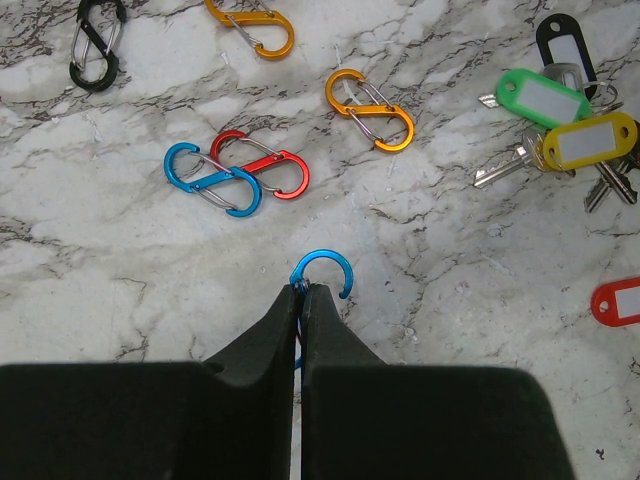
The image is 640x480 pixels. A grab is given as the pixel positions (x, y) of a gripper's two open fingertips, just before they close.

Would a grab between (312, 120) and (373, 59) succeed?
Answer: Yes

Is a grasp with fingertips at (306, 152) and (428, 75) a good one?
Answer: No

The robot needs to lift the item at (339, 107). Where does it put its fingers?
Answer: [[313, 64], [422, 162]]

